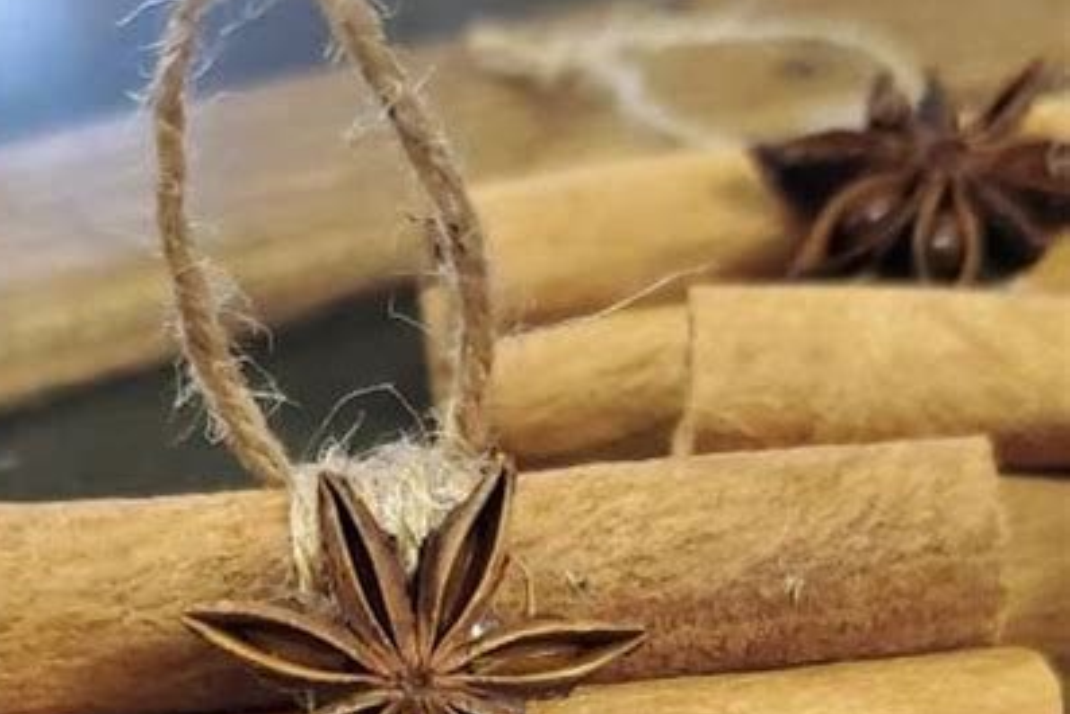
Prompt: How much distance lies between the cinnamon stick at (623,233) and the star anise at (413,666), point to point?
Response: ~7.4 cm

